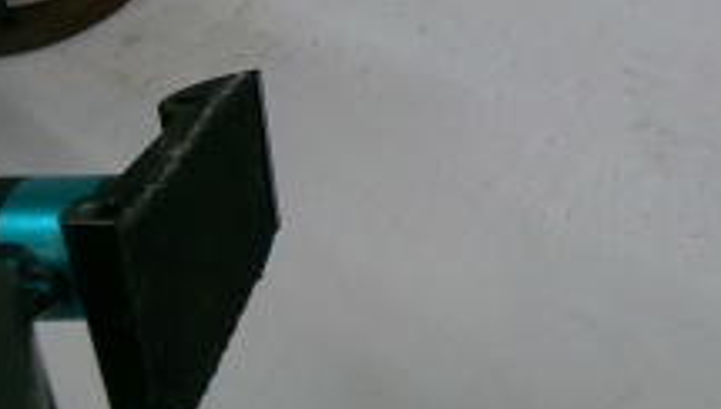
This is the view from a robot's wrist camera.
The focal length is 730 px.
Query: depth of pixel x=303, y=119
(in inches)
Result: roughly 10.7 in
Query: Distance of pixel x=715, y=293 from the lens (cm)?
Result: roughly 18.8 cm
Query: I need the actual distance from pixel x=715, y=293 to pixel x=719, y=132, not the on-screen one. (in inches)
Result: roughly 2.5 in
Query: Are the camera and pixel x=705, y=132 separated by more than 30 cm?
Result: no
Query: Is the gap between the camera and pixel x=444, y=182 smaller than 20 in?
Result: yes
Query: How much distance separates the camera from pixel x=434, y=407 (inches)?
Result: roughly 7.4 in
